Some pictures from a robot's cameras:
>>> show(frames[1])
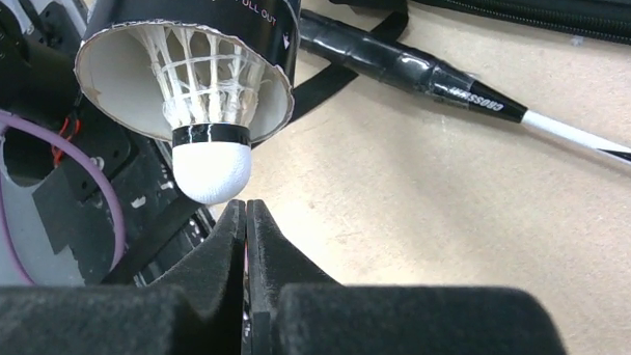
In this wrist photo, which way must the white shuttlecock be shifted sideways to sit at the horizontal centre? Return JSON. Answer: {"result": "right"}
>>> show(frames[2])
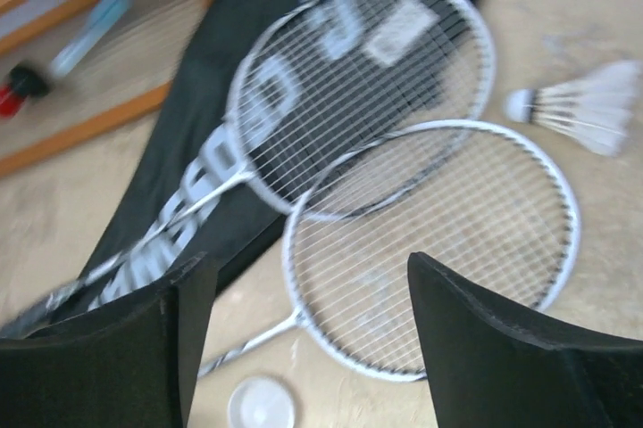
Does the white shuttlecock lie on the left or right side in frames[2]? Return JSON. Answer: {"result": "right"}
